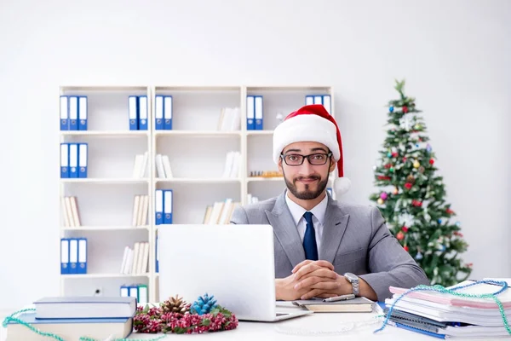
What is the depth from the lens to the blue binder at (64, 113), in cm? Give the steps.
Edges: (63, 95), (64, 130)
Physical span across the line of sight ≈ 28.2 cm
Apparent span = √((64 - 63)² + (130 - 95)²) = 35 px
Focal length ≈ 640 px
Distance = focal length × physical span / apparent span = 640 × 28.2 / 35 = 515.7 cm
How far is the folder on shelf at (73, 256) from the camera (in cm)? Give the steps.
Edges: (73, 238), (73, 273)
Physical span across the line of sight ≈ 28.1 cm
Apparent span = 273 - 238 = 35 px
Distance = focal length × physical span / apparent span = 640 × 28.1 / 35 = 513.8 cm
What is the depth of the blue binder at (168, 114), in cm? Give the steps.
Edges: (168, 95), (168, 129)
Physical span across the line of sight ≈ 27.7 cm
Apparent span = 129 - 95 = 34 px
Distance = focal length × physical span / apparent span = 640 × 27.7 / 34 = 521.4 cm
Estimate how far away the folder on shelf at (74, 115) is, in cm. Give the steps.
Edges: (73, 95), (73, 130)
Physical span across the line of sight ≈ 27.7 cm
Apparent span = 130 - 95 = 35 px
Distance = focal length × physical span / apparent span = 640 × 27.7 / 35 = 506.5 cm
